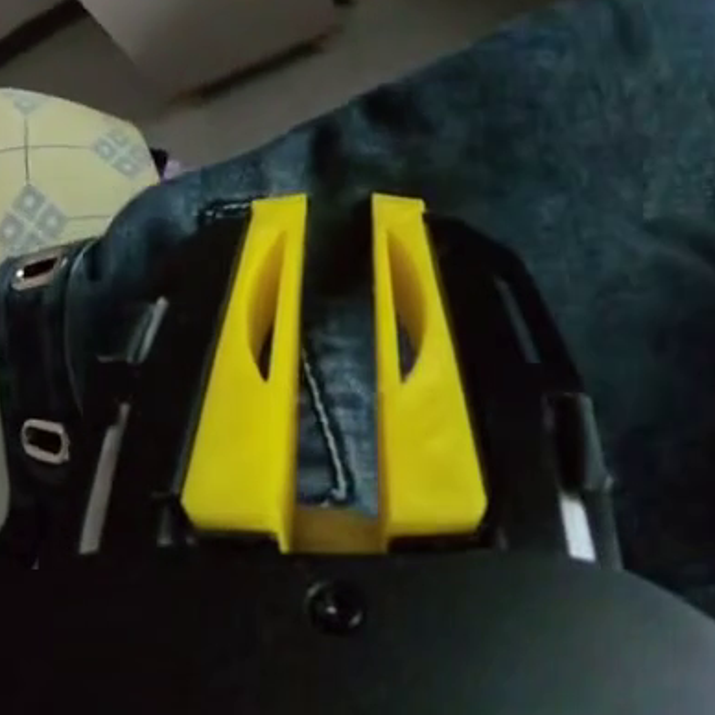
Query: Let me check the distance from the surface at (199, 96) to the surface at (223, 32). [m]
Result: 0.26
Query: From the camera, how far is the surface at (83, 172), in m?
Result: 0.65
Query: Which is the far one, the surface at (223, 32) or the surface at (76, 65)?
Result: surface at (76, 65)
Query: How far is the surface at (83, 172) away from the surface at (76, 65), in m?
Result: 1.20
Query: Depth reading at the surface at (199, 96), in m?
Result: 1.33
